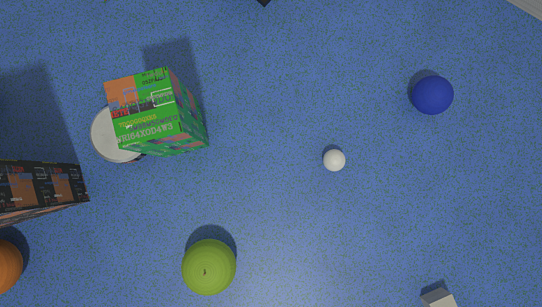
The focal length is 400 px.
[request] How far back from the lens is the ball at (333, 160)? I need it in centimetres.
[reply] 56.2
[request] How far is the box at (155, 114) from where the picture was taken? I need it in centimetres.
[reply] 40.5
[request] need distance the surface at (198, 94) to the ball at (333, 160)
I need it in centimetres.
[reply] 22.4
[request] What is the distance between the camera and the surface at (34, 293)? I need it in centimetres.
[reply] 57.7
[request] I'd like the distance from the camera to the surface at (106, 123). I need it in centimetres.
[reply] 55.8
